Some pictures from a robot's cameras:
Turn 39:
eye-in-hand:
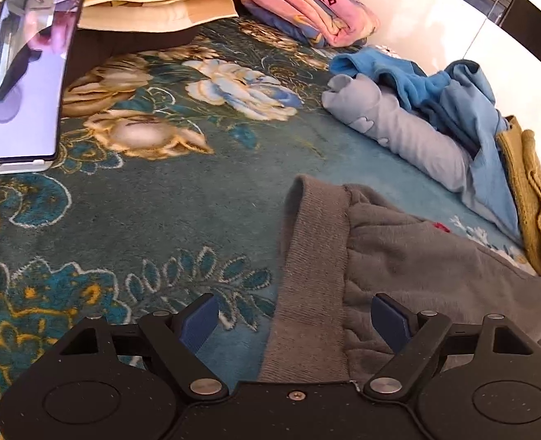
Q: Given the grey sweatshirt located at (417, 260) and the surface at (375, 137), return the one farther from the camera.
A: the surface at (375, 137)
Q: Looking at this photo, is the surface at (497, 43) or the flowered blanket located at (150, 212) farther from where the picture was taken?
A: the surface at (497, 43)
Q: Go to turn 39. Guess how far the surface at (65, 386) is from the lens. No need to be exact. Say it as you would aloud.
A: five centimetres
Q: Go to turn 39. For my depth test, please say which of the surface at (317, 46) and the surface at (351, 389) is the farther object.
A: the surface at (317, 46)
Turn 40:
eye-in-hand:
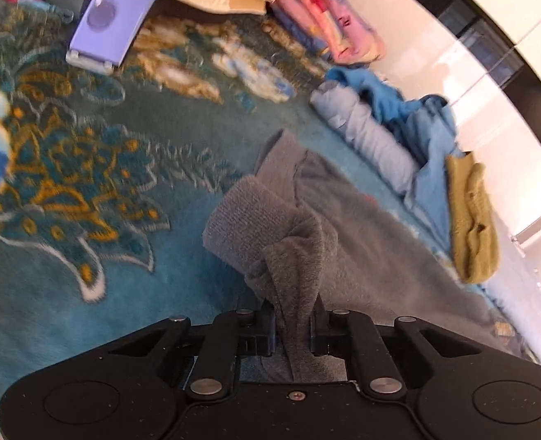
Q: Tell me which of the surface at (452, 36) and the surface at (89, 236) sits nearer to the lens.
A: the surface at (89, 236)
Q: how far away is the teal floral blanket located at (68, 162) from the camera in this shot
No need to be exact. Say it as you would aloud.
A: nineteen centimetres
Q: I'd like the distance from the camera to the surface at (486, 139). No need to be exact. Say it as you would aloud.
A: one hundred fifty-two centimetres
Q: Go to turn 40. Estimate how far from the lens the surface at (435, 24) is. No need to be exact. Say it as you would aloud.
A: one hundred thirty-four centimetres
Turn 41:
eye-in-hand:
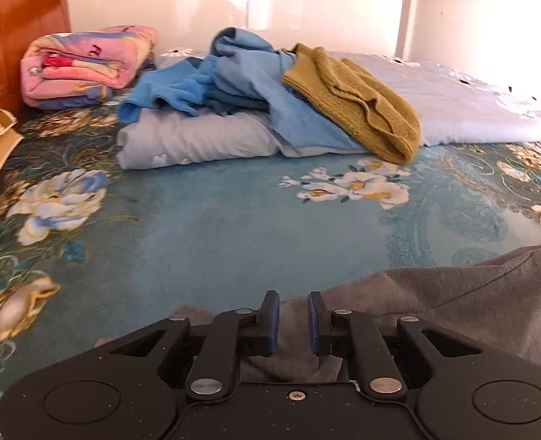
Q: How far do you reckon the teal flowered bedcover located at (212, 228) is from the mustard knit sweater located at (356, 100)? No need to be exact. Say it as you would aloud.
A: thirty-two centimetres
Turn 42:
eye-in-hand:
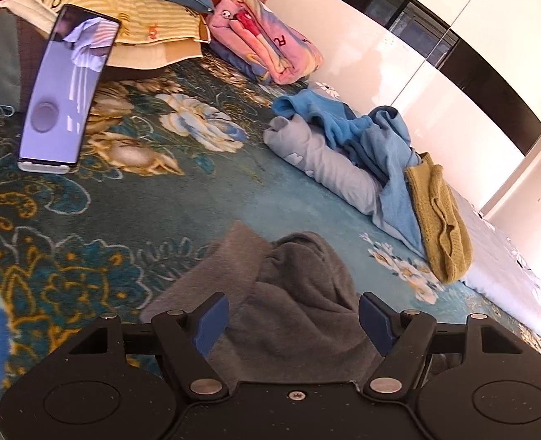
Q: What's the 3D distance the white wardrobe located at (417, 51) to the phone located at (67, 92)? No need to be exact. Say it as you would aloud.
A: one hundred eighty-nine centimetres
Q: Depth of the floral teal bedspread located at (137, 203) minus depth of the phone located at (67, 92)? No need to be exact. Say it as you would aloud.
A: seven centimetres
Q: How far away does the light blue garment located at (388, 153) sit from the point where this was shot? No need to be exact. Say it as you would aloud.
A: fifty-seven centimetres
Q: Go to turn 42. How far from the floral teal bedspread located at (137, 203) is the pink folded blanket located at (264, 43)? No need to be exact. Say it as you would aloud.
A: eighty-nine centimetres
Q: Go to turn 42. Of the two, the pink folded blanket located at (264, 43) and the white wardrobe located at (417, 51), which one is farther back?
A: the white wardrobe
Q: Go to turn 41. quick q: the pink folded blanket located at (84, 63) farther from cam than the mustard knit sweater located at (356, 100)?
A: yes
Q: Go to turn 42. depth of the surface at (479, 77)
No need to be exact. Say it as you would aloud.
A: one hundred forty-six centimetres
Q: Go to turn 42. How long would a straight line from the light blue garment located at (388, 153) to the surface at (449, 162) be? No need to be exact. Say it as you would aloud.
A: one hundred fifty-eight centimetres
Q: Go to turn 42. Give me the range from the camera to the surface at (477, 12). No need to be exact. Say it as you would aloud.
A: one hundred twenty-six centimetres
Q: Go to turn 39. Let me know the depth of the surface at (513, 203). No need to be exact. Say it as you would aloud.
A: thirty-eight centimetres
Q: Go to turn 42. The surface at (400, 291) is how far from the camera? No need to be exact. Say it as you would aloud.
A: forty-six centimetres
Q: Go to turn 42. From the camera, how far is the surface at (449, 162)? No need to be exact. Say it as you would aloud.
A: one hundred seventy-nine centimetres
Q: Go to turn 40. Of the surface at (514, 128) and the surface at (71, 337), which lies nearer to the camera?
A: the surface at (71, 337)
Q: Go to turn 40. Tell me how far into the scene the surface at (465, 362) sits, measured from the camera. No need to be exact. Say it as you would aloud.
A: six centimetres
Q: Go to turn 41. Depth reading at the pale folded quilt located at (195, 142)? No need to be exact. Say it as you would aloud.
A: forty-four centimetres
